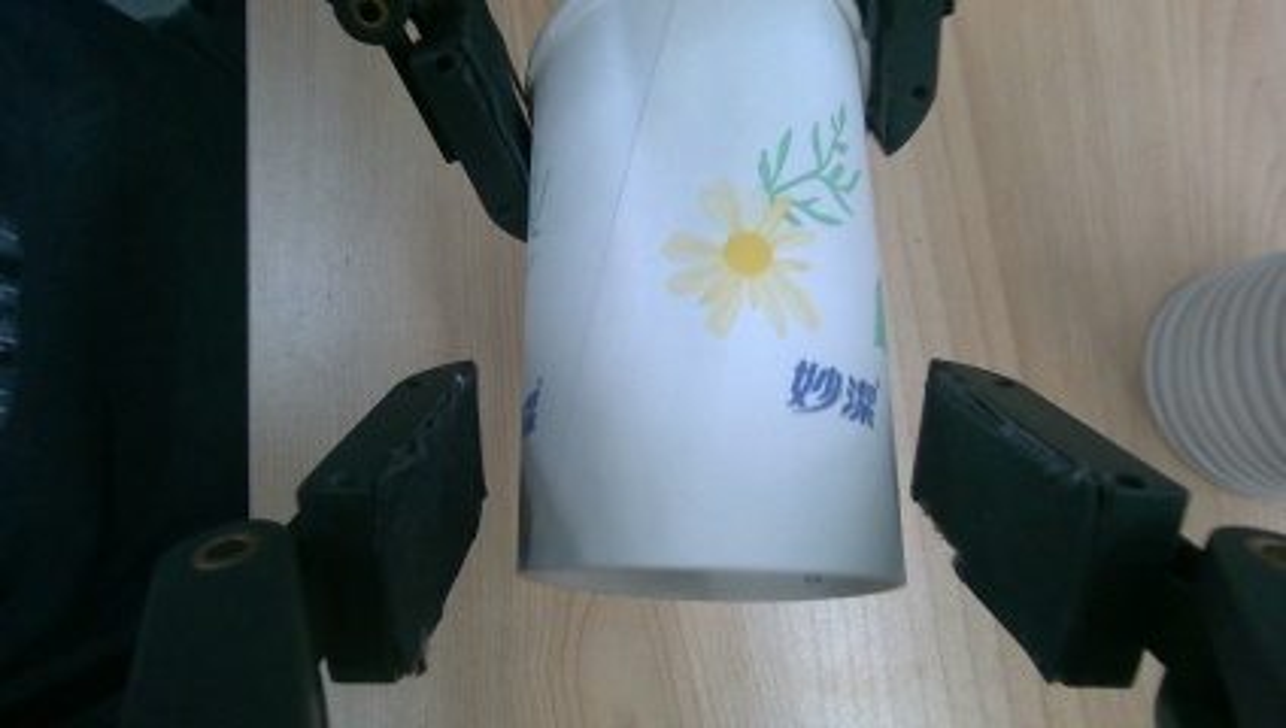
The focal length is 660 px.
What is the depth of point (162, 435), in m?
0.225
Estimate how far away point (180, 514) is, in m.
0.227
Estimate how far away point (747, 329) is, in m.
0.086
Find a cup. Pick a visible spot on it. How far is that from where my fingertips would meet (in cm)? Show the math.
Where the fingertips would meet: pixel (694, 401), depth ~ 11.2 cm
Cup: pixel (714, 350), depth ~ 8.5 cm
Forward = object depth - fingertip depth = 8.5 - 11.2 = -2.7 cm
Right of the fingertips ~ 0.1 cm
Down from the fingertips ~ -0.8 cm
Total distance = sqrt(forward**2 + right**2 + down**2) = sqrt((-2.7)**2 + 0.1**2 + (-0.8)**2) = 2.8 cm
